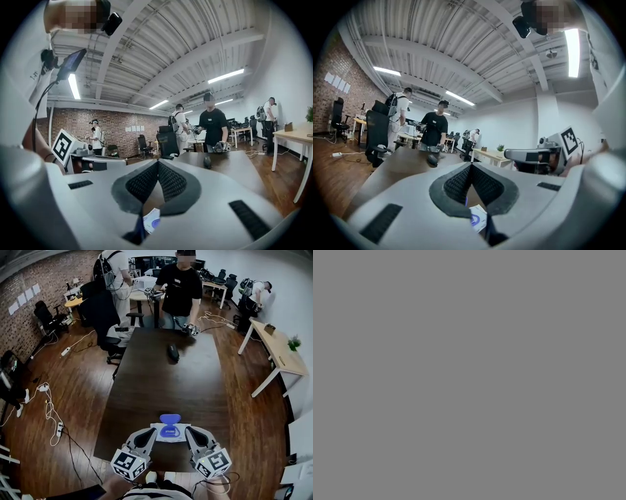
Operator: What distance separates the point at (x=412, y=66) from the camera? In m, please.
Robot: 1.77
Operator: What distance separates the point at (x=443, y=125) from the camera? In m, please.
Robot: 1.25
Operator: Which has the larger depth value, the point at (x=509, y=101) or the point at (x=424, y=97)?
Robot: point at (x=424, y=97)
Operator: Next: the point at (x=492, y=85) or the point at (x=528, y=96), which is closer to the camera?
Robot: point at (x=528, y=96)
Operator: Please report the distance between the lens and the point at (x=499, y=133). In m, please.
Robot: 2.60
